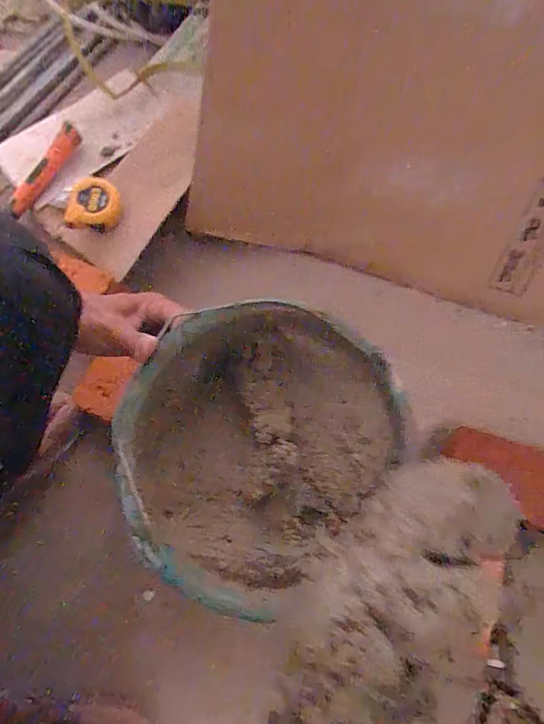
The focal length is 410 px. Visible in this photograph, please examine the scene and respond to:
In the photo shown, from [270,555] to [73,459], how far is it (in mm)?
191

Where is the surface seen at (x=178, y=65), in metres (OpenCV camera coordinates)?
(-0.158, -0.500, 0.689)

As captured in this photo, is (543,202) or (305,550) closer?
(305,550)

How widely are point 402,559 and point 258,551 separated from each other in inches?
6.39

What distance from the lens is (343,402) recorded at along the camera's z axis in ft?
1.31

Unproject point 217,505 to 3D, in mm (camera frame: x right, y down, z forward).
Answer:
(-50, 133, 379)

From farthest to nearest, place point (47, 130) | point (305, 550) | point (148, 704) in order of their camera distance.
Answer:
1. point (47, 130)
2. point (148, 704)
3. point (305, 550)

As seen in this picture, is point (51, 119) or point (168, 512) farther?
point (51, 119)

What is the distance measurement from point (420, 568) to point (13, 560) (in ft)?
0.96

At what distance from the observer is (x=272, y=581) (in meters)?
0.36

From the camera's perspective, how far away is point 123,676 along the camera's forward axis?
0.46 metres

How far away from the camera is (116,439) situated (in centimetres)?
36.6

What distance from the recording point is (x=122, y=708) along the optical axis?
0.45 m

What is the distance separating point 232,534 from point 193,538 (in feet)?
0.11

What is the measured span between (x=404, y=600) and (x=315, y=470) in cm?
17.3

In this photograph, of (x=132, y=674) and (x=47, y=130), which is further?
(x=47, y=130)

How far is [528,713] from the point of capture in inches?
16.13

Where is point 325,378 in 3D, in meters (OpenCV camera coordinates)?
(0.052, 0.016, 0.398)

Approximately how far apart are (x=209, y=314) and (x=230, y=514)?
0.18 meters

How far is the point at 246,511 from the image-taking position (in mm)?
379

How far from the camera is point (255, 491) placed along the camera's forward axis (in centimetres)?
38.5

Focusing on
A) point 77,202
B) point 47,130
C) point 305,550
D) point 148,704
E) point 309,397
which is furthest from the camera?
point 47,130

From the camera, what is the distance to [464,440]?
469 mm
